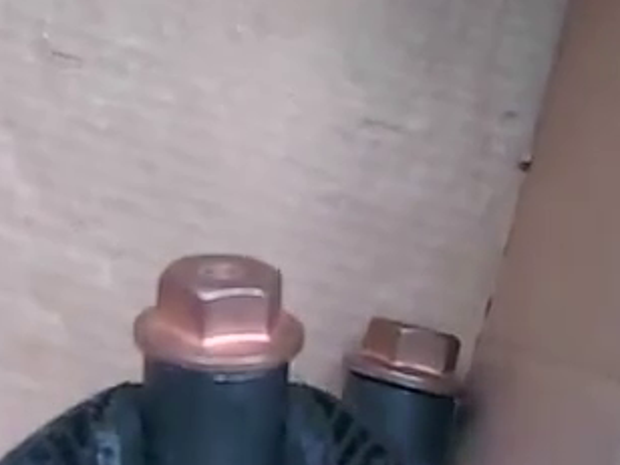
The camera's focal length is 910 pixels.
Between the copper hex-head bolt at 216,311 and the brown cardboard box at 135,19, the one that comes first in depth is the copper hex-head bolt.
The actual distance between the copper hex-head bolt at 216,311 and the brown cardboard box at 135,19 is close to 77 millimetres.
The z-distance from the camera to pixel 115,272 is 160 millimetres.
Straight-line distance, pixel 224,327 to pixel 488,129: 78 millimetres.
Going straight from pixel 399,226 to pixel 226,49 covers 45 millimetres.
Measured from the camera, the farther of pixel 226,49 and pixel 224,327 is pixel 226,49.
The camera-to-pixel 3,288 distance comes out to 159 millimetres.
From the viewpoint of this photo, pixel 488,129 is 167 millimetres away.
